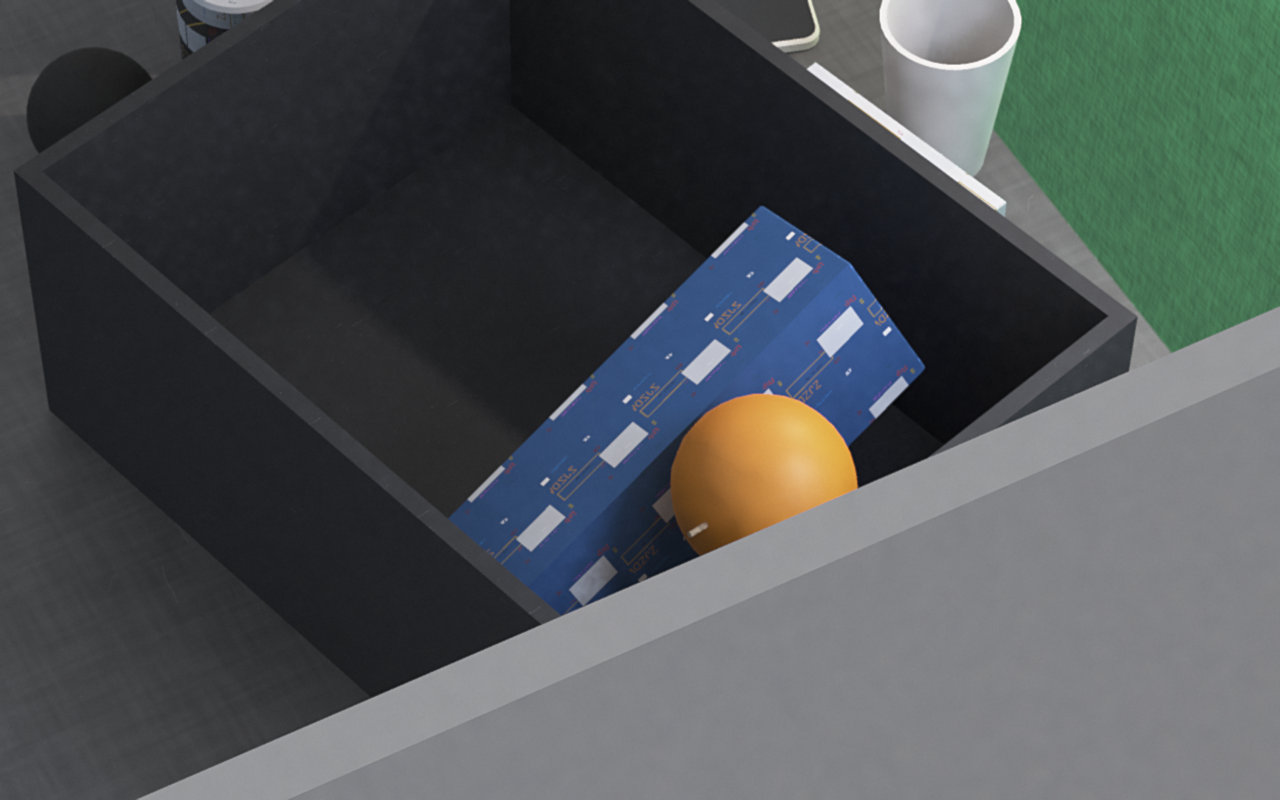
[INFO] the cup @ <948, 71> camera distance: 2.1 metres
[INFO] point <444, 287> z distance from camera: 2.1 metres
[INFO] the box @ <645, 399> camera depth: 1.9 metres
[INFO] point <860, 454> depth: 2.1 metres
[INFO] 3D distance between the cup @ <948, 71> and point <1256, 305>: 0.6 metres
